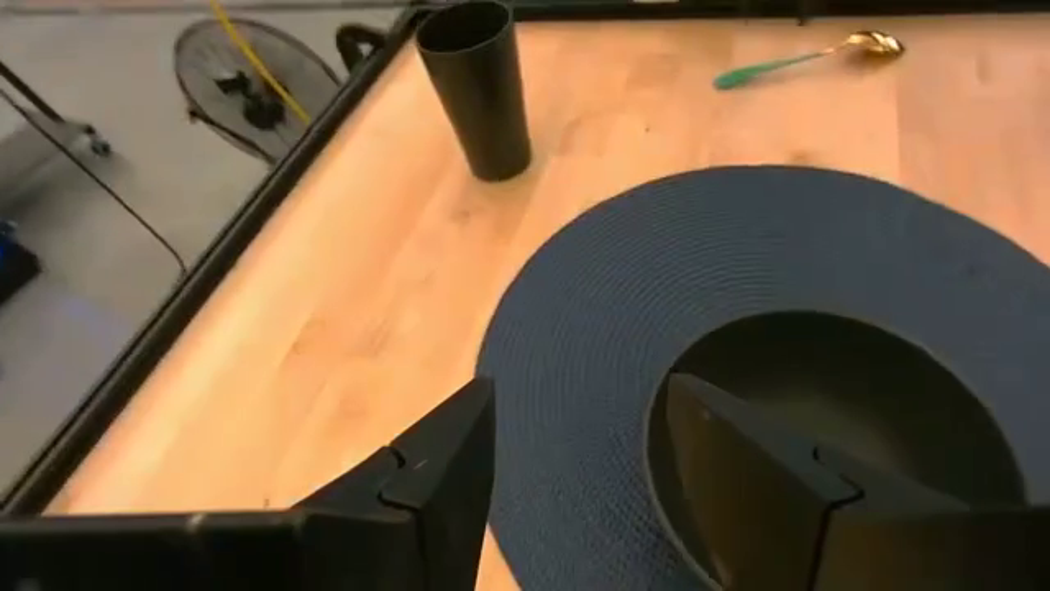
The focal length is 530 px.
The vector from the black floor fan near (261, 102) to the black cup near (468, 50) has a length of 160.8cm.
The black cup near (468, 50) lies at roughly 37.9cm from the camera.
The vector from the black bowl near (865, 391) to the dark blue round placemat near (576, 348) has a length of 17.1cm.
